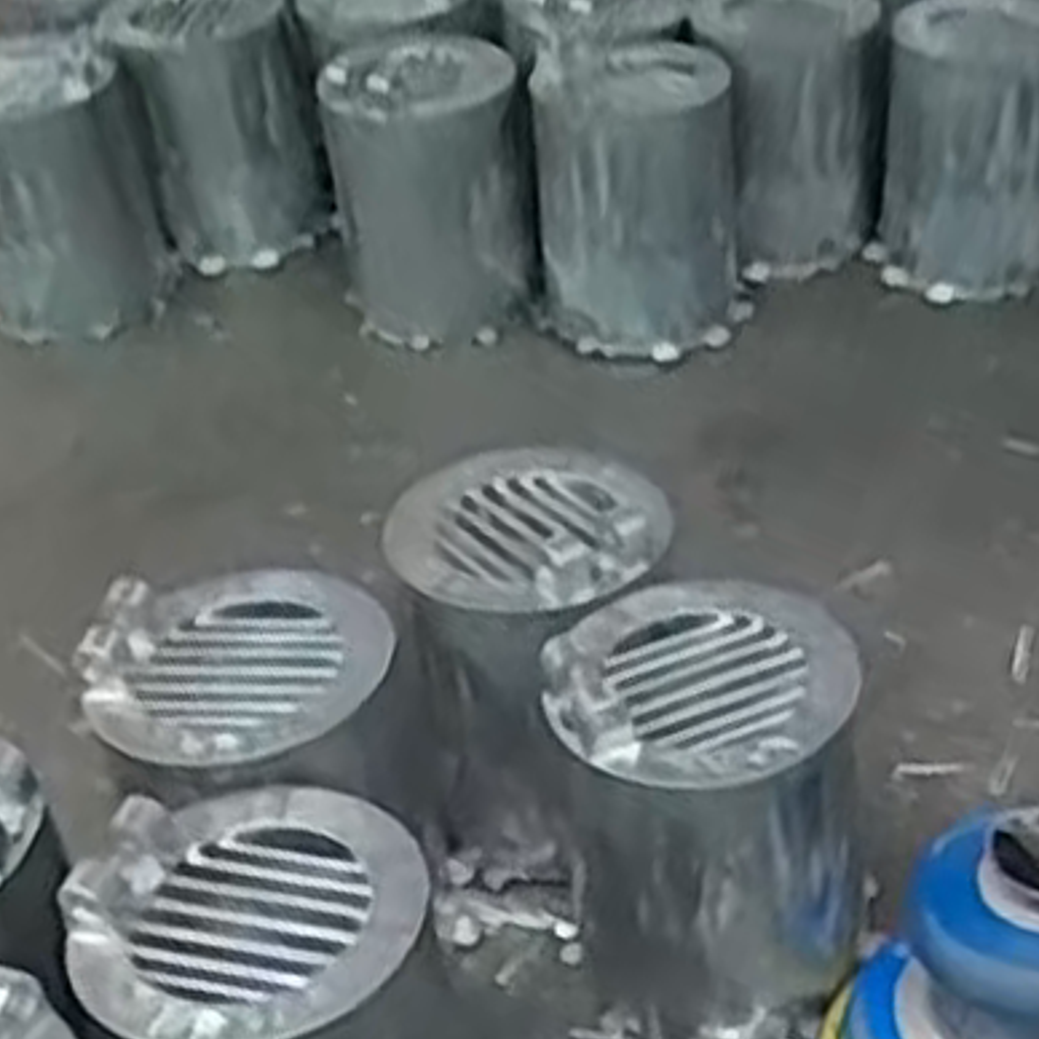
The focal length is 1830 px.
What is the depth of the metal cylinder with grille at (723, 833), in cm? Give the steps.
Opposite edges: (693, 582), (693, 1030)
Real size ≈ 13.3 cm
Size in the image = 1030 - 582 = 448 px
Distance = focal length · real size / size in the image = 1830 · 13.3 / 448 = 54.3 cm
